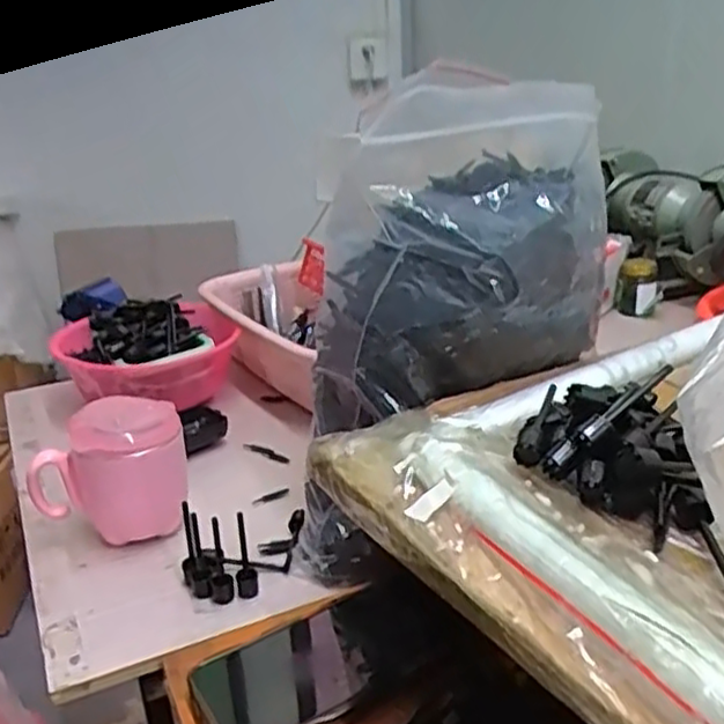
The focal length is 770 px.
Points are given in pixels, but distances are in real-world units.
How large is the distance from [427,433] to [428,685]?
148 mm

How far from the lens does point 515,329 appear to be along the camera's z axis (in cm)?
47.5

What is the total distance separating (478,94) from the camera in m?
0.472

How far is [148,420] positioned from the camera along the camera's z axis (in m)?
0.573

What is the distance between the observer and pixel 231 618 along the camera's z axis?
0.505 metres

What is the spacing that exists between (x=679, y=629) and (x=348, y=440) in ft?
0.678

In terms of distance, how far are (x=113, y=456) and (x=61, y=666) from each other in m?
0.141

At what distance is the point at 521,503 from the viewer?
1.116 ft

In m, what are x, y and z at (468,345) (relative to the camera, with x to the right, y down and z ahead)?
(0.066, -0.010, 0.471)

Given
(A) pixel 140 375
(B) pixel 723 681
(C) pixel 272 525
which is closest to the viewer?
(B) pixel 723 681

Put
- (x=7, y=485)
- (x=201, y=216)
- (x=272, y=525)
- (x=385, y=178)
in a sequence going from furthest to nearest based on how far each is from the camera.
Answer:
(x=201, y=216) → (x=7, y=485) → (x=272, y=525) → (x=385, y=178)

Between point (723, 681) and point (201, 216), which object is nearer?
point (723, 681)

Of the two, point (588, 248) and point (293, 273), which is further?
point (293, 273)

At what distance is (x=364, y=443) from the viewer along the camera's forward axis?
1.371ft

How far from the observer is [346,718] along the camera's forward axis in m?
0.411

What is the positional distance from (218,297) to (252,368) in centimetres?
13.3

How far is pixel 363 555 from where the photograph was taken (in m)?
0.521

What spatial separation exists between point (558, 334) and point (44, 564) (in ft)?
1.311

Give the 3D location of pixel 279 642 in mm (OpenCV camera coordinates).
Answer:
(-66, 223, 611)

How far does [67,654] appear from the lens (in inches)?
18.76

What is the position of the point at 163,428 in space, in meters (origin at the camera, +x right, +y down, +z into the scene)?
(-0.145, 0.049, 0.560)

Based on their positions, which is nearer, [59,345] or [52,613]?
[52,613]

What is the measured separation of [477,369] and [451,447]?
0.349 feet
